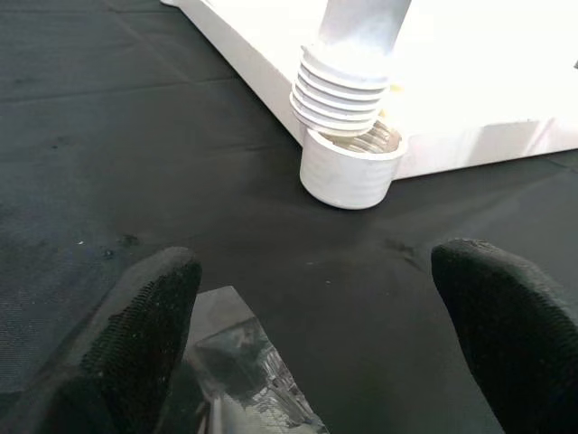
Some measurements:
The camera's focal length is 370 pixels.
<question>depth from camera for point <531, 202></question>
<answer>Roughly 26.5 centimeters.</answer>
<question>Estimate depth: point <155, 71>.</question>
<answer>Roughly 34.0 centimeters.</answer>
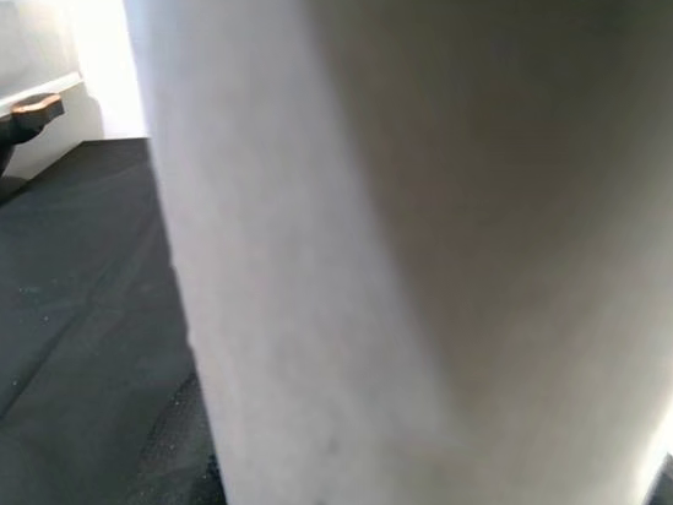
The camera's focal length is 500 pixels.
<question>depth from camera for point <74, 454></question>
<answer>Roughly 22.2 centimeters.</answer>
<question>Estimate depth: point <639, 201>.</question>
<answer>Roughly 4.6 centimeters.</answer>
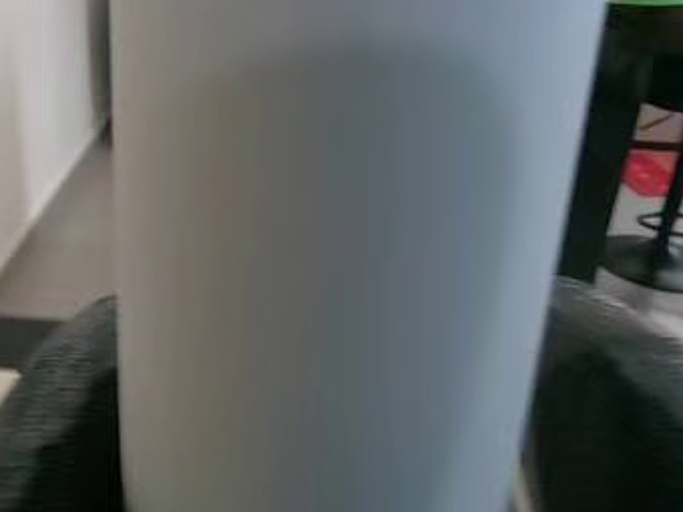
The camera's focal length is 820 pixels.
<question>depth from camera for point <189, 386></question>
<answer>Roughly 5.8 centimeters.</answer>
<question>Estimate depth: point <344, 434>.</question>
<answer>Roughly 5.7 centimeters.</answer>
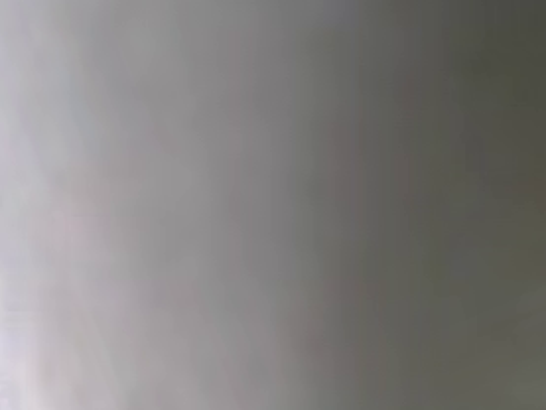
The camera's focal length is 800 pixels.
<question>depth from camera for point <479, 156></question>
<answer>Roughly 4.6 centimeters.</answer>
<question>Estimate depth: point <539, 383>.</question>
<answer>Roughly 5.2 centimeters.</answer>
